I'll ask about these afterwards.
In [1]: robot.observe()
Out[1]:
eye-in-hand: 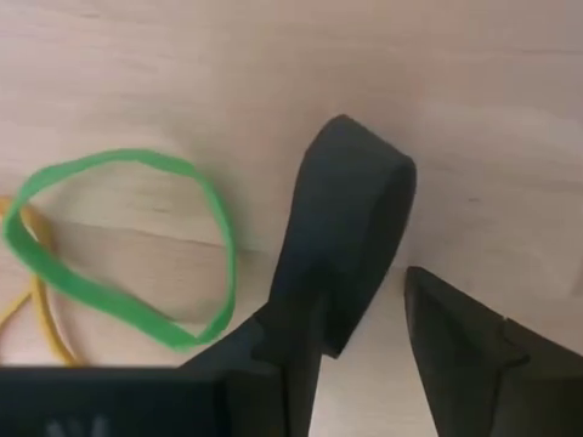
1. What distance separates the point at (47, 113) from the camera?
Approx. 10.0 centimeters.
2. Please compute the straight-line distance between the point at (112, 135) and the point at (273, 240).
Approx. 4.7 centimeters.
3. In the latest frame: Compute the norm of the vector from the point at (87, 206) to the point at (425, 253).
Approx. 8.7 centimeters.
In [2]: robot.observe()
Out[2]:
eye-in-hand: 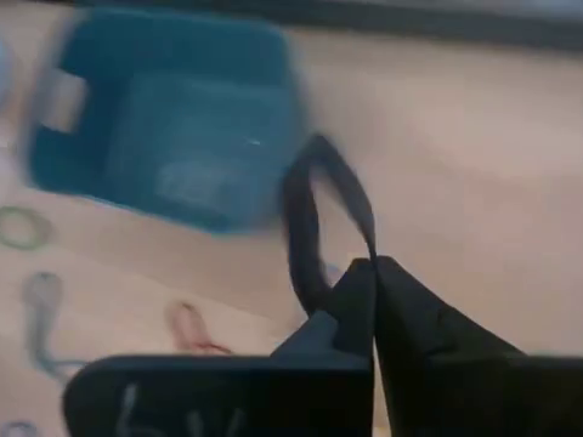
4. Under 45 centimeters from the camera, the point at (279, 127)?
Yes.
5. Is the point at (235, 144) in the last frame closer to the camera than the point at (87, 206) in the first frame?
No.
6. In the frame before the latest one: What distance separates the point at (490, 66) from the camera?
Approx. 8.2 centimeters.
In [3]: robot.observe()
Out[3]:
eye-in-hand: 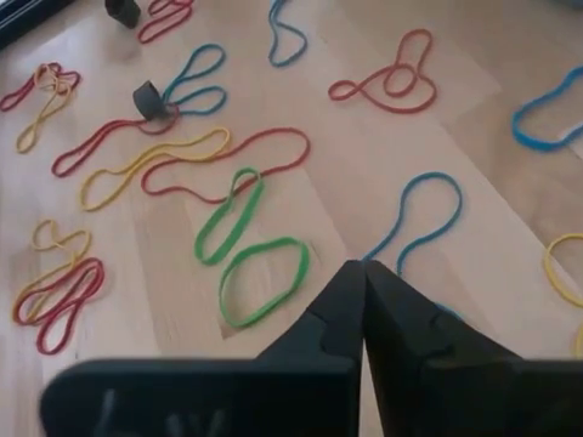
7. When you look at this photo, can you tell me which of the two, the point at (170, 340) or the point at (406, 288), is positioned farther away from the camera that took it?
The point at (170, 340).
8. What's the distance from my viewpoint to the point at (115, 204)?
Approx. 34.1 centimeters.
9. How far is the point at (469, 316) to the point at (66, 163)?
Approx. 38.1 centimeters.
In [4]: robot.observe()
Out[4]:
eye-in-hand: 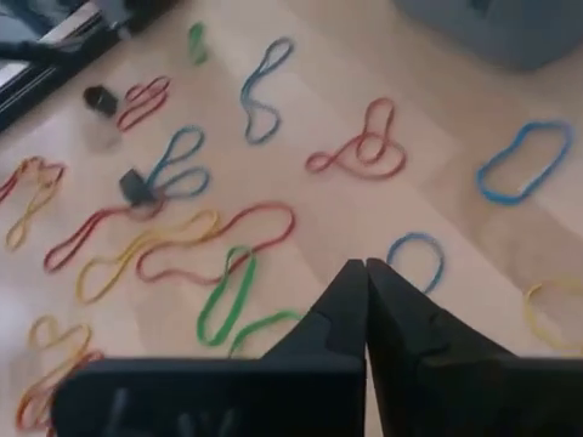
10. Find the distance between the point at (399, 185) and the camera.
Approx. 27.6 centimeters.
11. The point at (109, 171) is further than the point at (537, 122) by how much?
Approx. 18.3 centimeters.
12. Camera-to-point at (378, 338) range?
Approx. 8.5 centimeters.
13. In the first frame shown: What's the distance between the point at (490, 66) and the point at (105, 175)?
Approx. 9.5 centimeters.
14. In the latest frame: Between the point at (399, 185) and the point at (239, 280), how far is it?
Approx. 13.7 centimeters.
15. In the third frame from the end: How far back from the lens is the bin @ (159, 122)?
Approx. 36.5 centimeters.
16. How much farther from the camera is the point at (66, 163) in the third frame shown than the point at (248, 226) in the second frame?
7.2 centimeters.
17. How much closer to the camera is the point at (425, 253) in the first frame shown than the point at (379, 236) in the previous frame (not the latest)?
13.4 centimeters.
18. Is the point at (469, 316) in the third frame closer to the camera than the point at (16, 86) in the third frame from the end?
Yes.
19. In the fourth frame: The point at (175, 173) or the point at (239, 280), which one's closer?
The point at (239, 280).
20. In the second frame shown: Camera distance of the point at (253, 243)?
Approx. 32.1 centimeters.
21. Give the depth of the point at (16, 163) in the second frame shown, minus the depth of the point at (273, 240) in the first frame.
31.7 centimeters.
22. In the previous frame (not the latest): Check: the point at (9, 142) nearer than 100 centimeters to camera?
Yes.
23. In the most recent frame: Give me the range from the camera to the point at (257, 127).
Approx. 36.9 centimeters.
